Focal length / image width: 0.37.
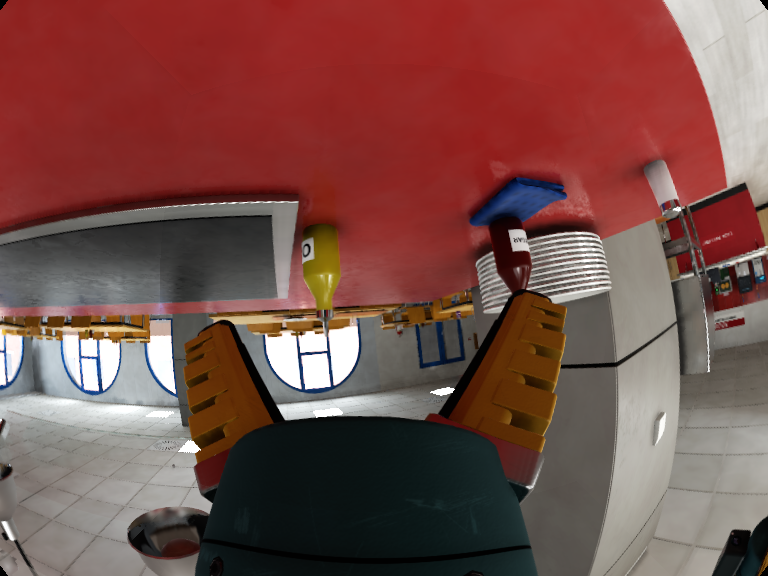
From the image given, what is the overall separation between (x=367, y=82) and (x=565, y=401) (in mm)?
887

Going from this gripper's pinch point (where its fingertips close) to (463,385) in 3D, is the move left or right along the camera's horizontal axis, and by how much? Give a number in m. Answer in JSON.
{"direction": "right", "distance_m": 0.027}

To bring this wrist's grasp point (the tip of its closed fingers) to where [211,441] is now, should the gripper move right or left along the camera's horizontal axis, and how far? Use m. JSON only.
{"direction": "left", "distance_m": 0.041}

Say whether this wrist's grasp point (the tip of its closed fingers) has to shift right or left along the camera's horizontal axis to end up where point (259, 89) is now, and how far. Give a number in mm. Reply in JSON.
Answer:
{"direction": "left", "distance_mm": 76}

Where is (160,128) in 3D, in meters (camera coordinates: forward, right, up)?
(0.144, -0.168, 0.120)

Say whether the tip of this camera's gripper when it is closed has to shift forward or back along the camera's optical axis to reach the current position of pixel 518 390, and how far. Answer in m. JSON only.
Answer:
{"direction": "back", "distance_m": 0.055}

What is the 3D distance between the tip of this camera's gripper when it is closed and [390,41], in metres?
0.163

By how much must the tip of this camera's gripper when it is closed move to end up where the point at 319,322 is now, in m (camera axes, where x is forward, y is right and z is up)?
(6.065, -1.422, -0.743)

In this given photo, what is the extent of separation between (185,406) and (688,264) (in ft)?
28.658

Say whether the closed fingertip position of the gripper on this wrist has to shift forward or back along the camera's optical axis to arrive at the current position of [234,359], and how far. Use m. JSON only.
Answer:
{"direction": "back", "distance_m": 0.031}

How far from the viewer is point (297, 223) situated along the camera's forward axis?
1.187ft

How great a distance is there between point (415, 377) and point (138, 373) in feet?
27.705

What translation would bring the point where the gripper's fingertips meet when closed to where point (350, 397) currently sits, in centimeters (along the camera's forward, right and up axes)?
(732.9, -91.8, -299.9)

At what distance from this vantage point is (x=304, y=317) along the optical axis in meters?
2.749

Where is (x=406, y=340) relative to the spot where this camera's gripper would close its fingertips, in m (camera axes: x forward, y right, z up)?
(8.607, 0.703, -1.606)

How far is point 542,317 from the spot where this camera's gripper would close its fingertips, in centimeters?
6.7

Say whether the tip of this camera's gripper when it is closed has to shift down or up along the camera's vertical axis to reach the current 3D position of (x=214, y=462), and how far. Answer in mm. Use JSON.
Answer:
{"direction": "down", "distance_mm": 19}

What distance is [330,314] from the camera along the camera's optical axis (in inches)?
14.44

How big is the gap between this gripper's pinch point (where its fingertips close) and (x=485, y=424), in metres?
0.068

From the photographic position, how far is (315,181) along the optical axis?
0.269m
